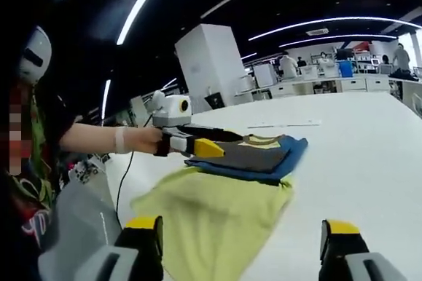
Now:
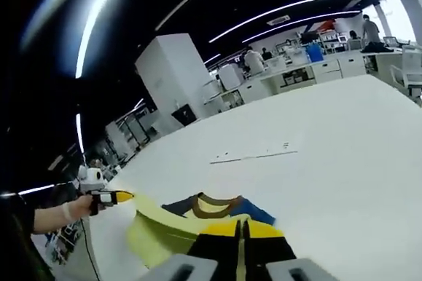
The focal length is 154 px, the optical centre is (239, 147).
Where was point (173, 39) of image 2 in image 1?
[216, 30]
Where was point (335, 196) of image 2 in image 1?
[341, 145]
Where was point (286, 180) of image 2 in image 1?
[308, 136]
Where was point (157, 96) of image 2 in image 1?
[190, 80]
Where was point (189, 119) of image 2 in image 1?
[218, 105]
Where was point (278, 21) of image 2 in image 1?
[316, 32]
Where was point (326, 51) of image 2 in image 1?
[359, 71]
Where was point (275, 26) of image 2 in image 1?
[314, 37]
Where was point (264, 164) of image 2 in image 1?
[293, 129]
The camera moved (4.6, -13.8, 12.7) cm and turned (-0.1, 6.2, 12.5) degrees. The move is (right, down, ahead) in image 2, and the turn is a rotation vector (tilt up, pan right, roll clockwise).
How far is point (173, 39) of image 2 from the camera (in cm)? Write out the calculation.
Same point in image 1: (216, 30)
Lens distortion: too large to triangulate
Depth by eye ~ 237.3 cm
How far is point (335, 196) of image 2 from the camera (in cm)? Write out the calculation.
Same point in image 1: (341, 145)
Lens distortion: too large to triangulate
Depth by eye ~ 21.1 cm
